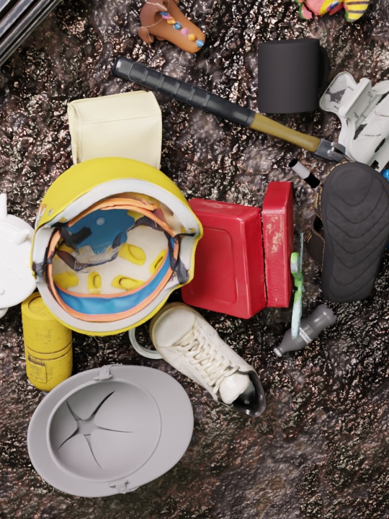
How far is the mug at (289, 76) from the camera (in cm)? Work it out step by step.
Edges: (293, 39), (293, 113)
True span ~ 9.9 cm
Span in pixels = 113 - 39 = 74 px
Focal length ~ 660 px
Distance = focal length * true span / span in pixels = 660 * 9.9 / 74 = 88.3 cm
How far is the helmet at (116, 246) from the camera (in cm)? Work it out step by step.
Edges: (115, 157), (115, 334)
True span ~ 22.7 cm
Span in pixels = 334 - 157 = 177 px
Distance = focal length * true span / span in pixels = 660 * 22.7 / 177 = 84.6 cm
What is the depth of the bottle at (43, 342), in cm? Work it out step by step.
Edges: (38, 293), (46, 391)
True span ~ 14.4 cm
Span in pixels = sqrt((46 - 38)**2 + (391 - 293)**2) = 98 px
Distance = focal length * true span / span in pixels = 660 * 14.4 / 98 = 97.0 cm
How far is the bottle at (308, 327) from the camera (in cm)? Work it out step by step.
Edges: (276, 354), (332, 310)
True span ~ 11.2 cm
Span in pixels = sqrt((332 - 276)**2 + (354 - 310)**2) = 71 px
Distance = focal length * true span / span in pixels = 660 * 11.2 / 71 = 104.1 cm
